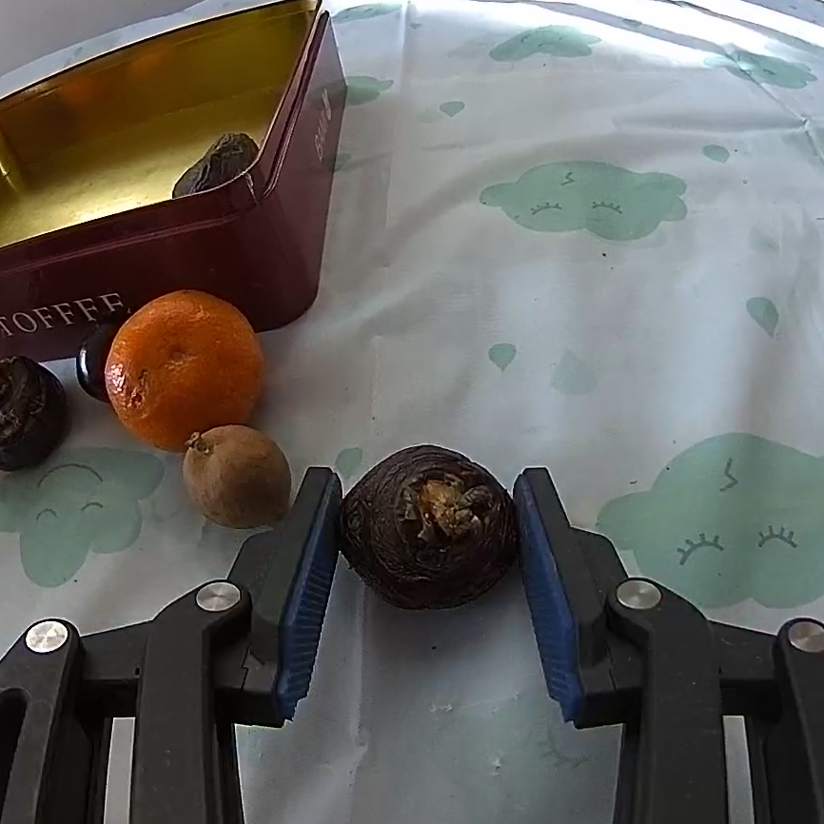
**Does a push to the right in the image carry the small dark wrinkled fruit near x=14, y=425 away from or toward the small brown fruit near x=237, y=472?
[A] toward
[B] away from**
[A]

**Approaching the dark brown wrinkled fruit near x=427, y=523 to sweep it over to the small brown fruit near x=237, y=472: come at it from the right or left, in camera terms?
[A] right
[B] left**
[A]

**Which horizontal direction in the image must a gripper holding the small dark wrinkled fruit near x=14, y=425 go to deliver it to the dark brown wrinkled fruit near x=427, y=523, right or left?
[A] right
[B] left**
[A]

